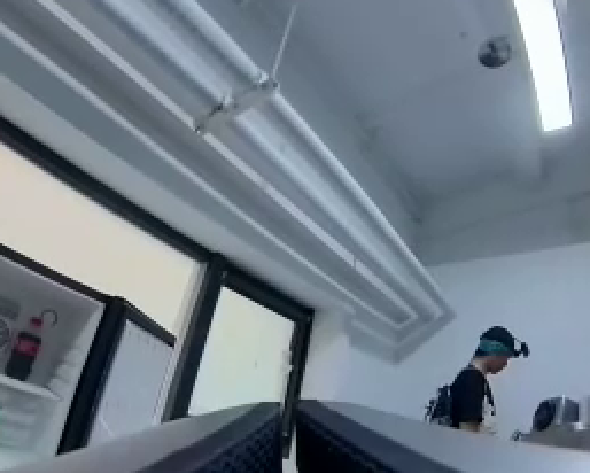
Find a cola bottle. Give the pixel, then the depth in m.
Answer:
(26, 350), 0.686 m

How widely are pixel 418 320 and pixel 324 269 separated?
1.237 m

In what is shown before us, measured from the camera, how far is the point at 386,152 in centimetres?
291.5

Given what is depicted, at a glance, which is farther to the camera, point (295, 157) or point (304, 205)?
point (304, 205)

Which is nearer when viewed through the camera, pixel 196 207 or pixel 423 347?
pixel 196 207

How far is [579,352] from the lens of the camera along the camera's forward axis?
2.031m

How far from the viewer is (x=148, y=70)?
41.65 inches

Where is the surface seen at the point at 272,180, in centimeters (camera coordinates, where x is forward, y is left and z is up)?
(152.1, 10.1, 25.1)

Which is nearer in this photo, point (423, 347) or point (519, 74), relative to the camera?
point (519, 74)

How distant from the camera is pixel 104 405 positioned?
66.3cm

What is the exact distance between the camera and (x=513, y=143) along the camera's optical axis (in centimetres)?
255.3

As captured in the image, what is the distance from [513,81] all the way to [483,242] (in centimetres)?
138.6

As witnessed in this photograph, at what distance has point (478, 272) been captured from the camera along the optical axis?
2.782 metres

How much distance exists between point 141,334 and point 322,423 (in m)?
0.856

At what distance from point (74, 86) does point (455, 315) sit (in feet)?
9.747

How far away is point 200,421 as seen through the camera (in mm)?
91

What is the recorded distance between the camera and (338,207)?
5.675 feet

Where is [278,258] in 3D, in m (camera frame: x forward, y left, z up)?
(1.861, 0.086, -0.119)
